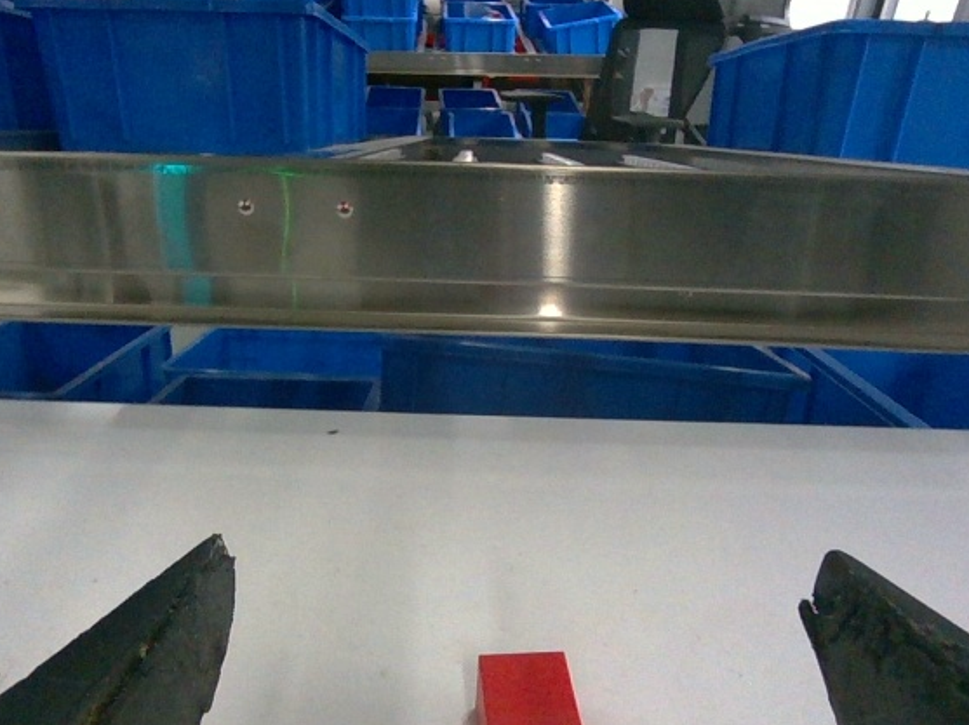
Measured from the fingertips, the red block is 0.175 m away.
